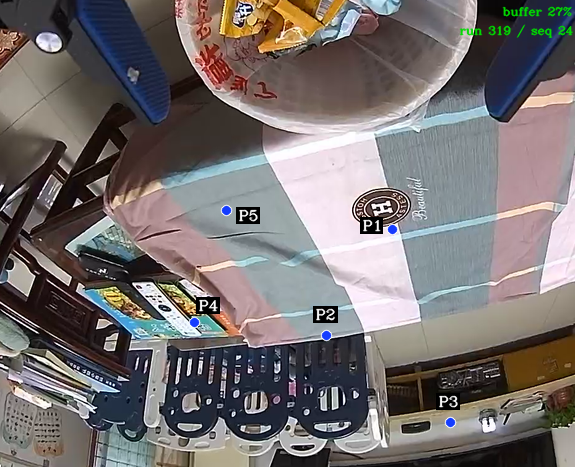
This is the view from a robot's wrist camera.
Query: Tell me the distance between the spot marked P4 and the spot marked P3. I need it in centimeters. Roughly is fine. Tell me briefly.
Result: Looks like 240 cm.
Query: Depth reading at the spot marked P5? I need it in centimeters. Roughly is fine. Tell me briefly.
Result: About 53 cm from the camera.
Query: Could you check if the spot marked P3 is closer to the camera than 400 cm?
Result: Yes
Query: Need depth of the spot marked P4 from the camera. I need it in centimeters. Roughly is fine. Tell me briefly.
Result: 77 cm.
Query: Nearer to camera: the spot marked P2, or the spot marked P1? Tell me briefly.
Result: The spot marked P1 is in front.
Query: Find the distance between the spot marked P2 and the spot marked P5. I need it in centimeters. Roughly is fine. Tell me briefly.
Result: Best guess: 46 cm.
